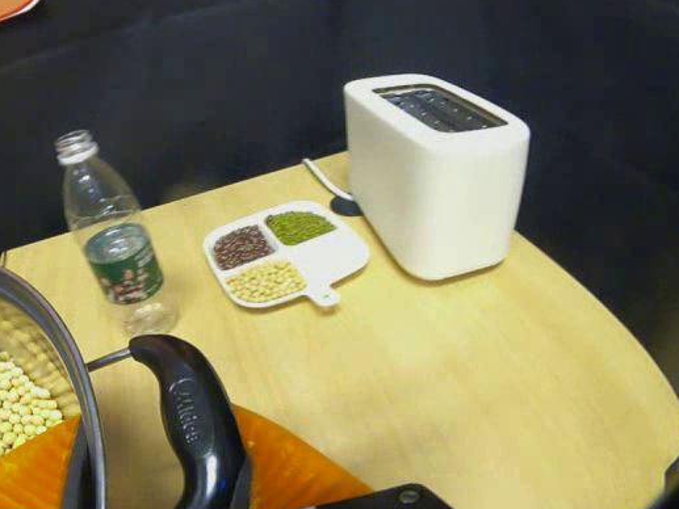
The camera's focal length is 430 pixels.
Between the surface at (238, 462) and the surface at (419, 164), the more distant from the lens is the surface at (419, 164).
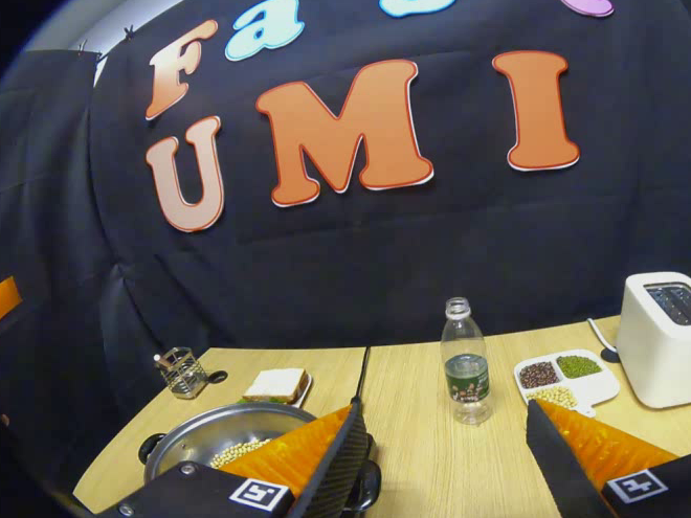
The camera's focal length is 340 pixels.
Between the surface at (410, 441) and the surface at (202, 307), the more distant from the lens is the surface at (202, 307).
